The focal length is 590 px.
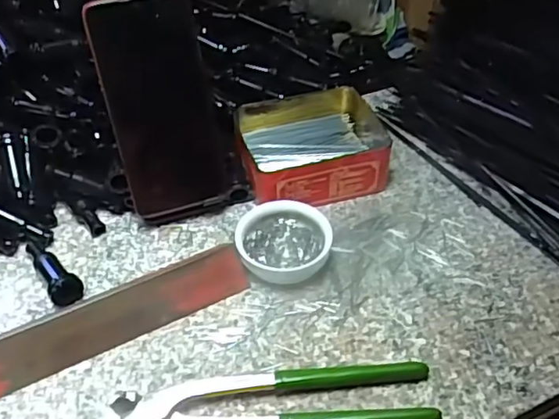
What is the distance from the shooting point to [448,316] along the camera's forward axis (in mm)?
424

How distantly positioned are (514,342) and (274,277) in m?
0.173

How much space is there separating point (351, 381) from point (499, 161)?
0.241 m

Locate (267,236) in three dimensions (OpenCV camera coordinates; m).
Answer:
(-0.009, 0.021, 0.466)

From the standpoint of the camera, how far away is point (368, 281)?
0.449 metres

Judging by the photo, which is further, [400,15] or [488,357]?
[400,15]

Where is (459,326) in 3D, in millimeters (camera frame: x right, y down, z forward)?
(127, 83, 418)

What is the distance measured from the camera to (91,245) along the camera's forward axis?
0.478 meters

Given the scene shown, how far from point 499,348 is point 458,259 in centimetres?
8.2

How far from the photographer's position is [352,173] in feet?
1.627

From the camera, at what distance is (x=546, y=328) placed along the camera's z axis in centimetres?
41.7

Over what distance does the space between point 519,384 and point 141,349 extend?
0.253 m

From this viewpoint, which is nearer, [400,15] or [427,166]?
[427,166]

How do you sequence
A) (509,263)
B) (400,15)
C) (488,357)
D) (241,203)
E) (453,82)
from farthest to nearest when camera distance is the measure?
1. (400,15)
2. (453,82)
3. (241,203)
4. (509,263)
5. (488,357)

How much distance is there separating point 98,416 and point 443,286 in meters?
0.260

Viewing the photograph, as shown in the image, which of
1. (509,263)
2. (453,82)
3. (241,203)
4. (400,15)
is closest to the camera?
(509,263)

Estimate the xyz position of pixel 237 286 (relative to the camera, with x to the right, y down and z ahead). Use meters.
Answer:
(-0.032, 0.058, 0.441)

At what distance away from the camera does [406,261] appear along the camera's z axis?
0.462 metres

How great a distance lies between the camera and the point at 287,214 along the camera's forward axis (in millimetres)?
473

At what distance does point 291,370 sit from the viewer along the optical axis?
1.263 feet

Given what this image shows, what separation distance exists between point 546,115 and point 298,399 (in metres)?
0.321

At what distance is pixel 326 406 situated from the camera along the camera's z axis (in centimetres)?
37.6

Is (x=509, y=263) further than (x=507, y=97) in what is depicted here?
No
